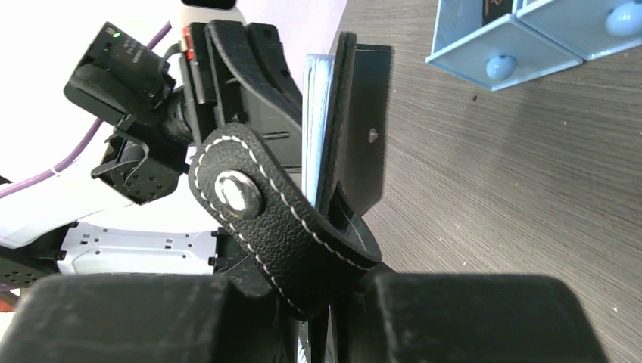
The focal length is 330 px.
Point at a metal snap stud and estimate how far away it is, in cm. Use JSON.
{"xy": [237, 190], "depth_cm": 5.8}
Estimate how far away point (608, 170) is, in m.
0.199
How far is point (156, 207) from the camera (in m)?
0.754
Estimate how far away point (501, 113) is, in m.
0.275
